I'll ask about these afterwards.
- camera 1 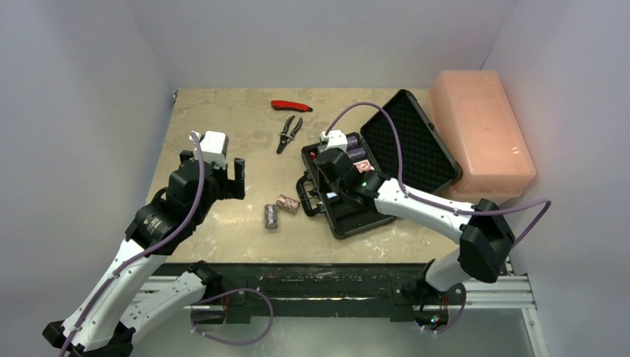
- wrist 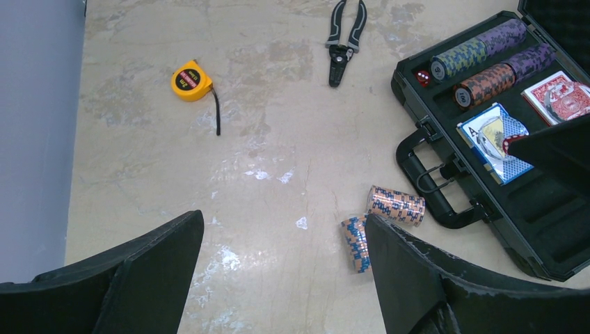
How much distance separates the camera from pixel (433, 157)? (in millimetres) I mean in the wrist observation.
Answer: 433 mm
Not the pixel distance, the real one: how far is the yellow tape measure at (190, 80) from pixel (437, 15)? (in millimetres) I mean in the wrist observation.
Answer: 430 mm
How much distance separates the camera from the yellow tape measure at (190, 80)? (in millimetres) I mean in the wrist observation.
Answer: 471 mm
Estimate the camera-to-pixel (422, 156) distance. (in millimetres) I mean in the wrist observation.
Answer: 435 mm
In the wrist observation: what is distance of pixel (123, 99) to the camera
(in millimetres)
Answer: 490 mm
